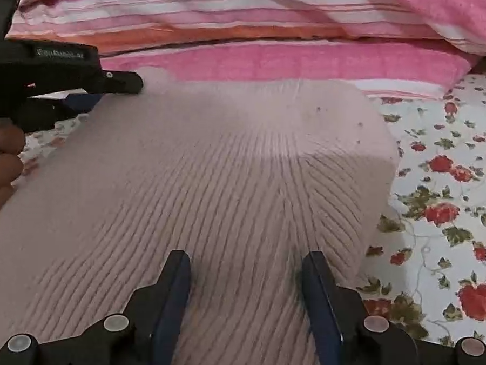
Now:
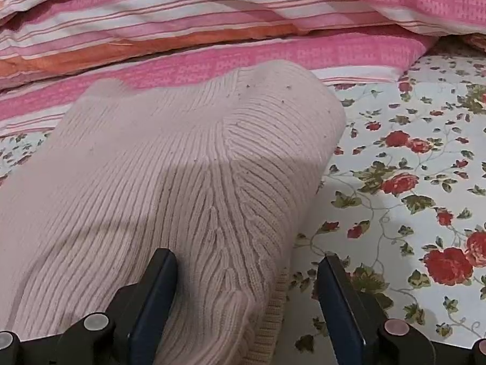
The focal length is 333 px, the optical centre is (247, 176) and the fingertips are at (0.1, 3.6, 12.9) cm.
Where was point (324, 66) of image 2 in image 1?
[372, 76]
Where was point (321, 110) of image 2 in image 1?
[380, 137]
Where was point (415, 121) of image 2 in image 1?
[458, 146]
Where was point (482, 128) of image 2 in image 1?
out of view
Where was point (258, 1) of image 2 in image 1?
[310, 2]
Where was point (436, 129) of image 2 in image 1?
[478, 157]
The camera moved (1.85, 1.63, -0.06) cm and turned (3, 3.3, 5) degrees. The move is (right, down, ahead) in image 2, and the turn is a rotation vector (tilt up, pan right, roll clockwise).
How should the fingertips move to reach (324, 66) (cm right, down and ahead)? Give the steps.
Match in image 1: (372, 76)
Lens distortion: too large to triangulate
Depth by eye ≈ 28.7 cm
Right of the camera ≈ 7.1 cm
Down from the camera ≈ -10.1 cm
Offset = (right, down, depth) − fingertips = (7.1, -10.1, 28.7) − (0.1, 3.6, 12.9) = (7.0, -13.7, 15.8) cm
Is that point where the fingertips would close? no
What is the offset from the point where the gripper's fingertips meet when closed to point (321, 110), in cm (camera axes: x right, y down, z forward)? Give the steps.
Match in image 1: (380, 137)
Lens distortion: small
Corrected for the turn = (380, 137) rotated by (-3, -3.3, -5) degrees = (355, 145)
Shift in y = 145 − 110 = 35 px
Pixels from centre = 145 − 176 = -31 px
Depth = (focal length × move down − pixels from centre × move ahead) ÷ shift = (333 × 1.63 − (-31) × (-0.06)) ÷ 35 = (542.79 − 1.86) ÷ 35 = 540.93 ÷ 35 = 15.5 cm
Right of the camera = (x − centre x) × depth ÷ focal length = (321 − 247) × 15.5 ÷ 333 = 3.4 cm
Down from the camera = (y − centre y) × depth ÷ focal length = (110 − 176) × 15.5 ÷ 333 = -3.1 cm
Offset = (right, down, depth) − fingertips = (3.4, -3.1, 15.5) − (0.1, 3.6, 12.9) = (3.3, -6.7, 2.6) cm
Is that point where the fingertips would close? no
